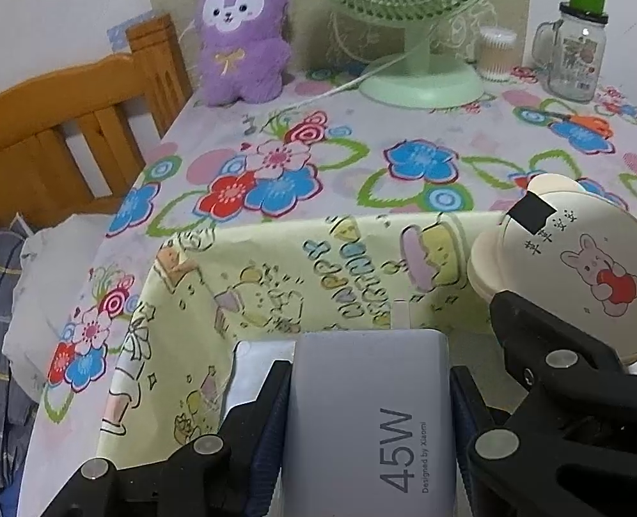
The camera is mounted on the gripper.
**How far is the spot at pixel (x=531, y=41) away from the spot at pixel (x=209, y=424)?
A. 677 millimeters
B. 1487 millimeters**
A.

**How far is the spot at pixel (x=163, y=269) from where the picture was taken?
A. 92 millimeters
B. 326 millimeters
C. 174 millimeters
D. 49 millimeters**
C.

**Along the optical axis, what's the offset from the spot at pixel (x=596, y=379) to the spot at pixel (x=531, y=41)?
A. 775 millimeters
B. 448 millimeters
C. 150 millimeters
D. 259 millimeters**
B.

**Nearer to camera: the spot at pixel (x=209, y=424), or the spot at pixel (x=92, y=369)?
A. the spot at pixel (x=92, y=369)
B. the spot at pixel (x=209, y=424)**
B.

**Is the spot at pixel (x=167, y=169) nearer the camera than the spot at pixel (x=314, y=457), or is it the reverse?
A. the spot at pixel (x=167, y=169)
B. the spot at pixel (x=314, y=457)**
B.

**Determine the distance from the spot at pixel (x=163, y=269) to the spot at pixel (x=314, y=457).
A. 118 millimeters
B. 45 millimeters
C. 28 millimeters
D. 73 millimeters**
A.

